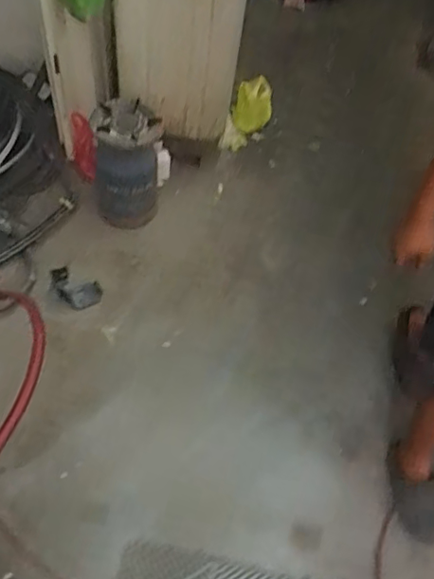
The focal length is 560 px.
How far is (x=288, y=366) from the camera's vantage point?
169.3 centimetres

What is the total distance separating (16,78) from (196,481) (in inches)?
63.21

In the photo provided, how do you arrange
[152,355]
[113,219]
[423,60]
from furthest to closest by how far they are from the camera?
1. [423,60]
2. [113,219]
3. [152,355]

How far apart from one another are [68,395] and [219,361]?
0.45m

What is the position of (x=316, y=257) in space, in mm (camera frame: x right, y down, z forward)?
(352, -112, 1968)

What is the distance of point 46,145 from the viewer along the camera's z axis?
201.2cm

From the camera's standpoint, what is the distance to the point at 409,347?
1.60 meters

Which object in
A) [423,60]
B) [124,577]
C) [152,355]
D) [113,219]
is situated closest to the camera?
[124,577]

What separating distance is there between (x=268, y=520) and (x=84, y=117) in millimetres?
1274

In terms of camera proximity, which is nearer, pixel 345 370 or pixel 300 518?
pixel 300 518

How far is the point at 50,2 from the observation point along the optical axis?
4.855ft

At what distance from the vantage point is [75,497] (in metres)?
1.35

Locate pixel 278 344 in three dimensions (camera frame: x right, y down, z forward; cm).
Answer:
(19.2, 17.4, 175.5)

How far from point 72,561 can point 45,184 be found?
115.1 centimetres

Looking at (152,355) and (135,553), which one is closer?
(135,553)

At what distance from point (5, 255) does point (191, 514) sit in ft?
3.14

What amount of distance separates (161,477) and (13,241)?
2.870ft

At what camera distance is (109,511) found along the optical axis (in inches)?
53.00

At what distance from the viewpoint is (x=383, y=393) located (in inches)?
62.24

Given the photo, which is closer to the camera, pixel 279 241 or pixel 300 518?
pixel 300 518

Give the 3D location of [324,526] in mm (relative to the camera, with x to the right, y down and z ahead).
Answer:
(261, 575, 1351)

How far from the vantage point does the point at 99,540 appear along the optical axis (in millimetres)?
1296

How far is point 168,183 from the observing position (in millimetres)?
1952
